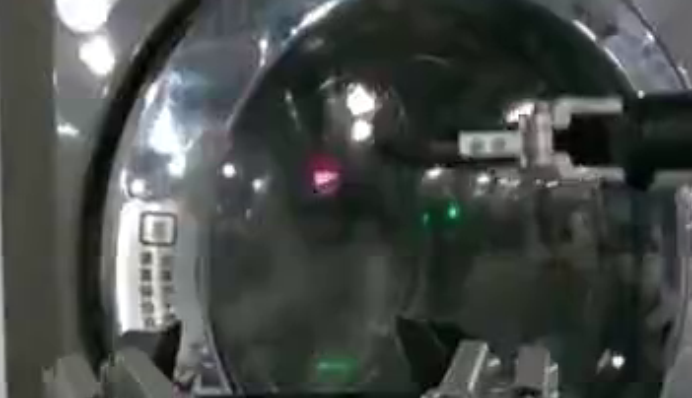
Query: Please compute the straight-line distance between the point at (103, 194) and the point at (369, 22). I need it in cm. Reply in plain English.
Result: roughly 25 centimetres
Query: Please compute the straight-line distance between the point at (399, 164) and the point at (278, 44). I need it in cm. Reply in plain English.
Result: roughly 14 centimetres
Query: Please compute the straight-line distance between the point at (117, 18) and the point at (659, 111). I need it in cm. Reply in plain English.
Result: roughly 35 centimetres
Query: Which is at less depth: the point at (659, 111) or the point at (103, 194)? Reply in plain English.
Result: The closer one is the point at (659, 111).
Query: From where this photo was taken, how far away is the point at (600, 30) (cm)? Reply in plain English.
Result: 61 centimetres.
Query: What's the range from the camera to the point at (399, 164) (cm)? Reply in plain English.
Result: The depth is 56 centimetres.
